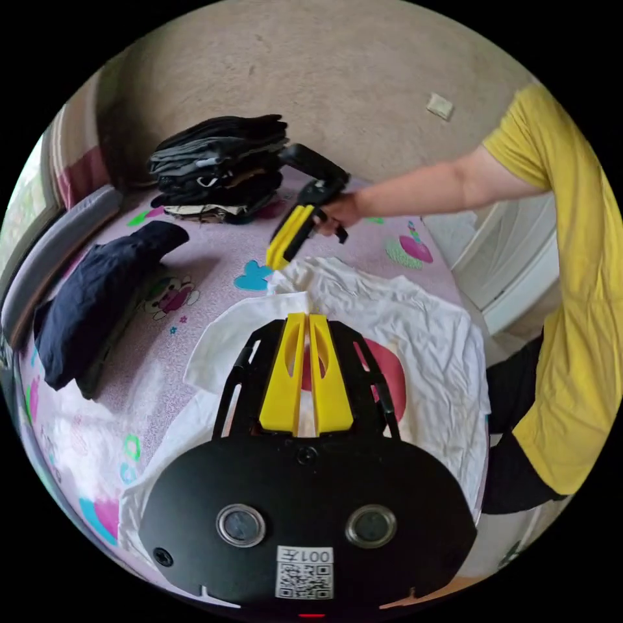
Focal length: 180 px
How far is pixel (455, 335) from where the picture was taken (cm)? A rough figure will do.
about 30 cm
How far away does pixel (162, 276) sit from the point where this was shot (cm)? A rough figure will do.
about 30 cm
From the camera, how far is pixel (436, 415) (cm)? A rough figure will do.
about 22 cm
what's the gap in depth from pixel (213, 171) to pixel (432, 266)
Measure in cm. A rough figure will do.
about 20 cm
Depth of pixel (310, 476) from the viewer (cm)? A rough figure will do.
about 4 cm
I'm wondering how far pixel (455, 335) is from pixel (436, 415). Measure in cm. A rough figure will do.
about 17 cm
